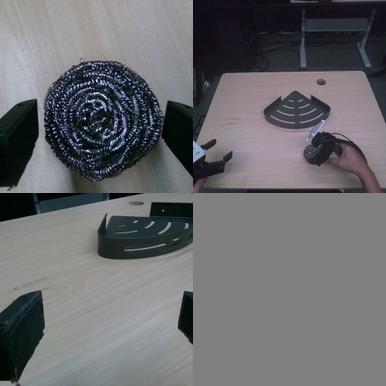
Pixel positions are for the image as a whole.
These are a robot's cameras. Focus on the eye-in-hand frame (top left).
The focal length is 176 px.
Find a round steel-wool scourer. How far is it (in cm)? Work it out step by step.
Location: (102, 121)
Edge pixels: (55, 153), (145, 81)
Size in the image = sqrt((145 - 55)^2 + (153 - 81)^2) = 115 px
Physical size: about 5.7 cm
Distance = focal length * physical size / size in the image = 176 * 5.7 / 115 = 8.7 cm
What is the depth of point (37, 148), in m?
0.12
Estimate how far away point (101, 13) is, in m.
0.13
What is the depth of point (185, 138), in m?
0.07
